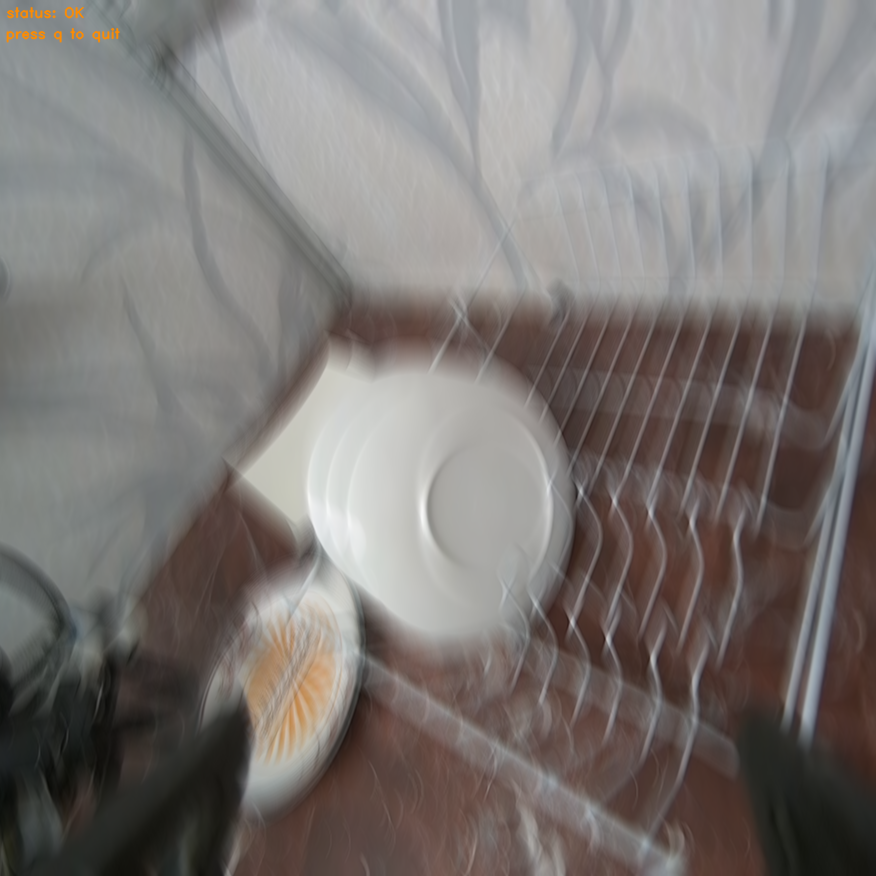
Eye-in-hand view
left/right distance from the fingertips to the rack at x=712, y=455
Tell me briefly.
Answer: Best guess: 0.191m right.
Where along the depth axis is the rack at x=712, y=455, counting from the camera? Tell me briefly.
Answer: 0.407m, roughly.
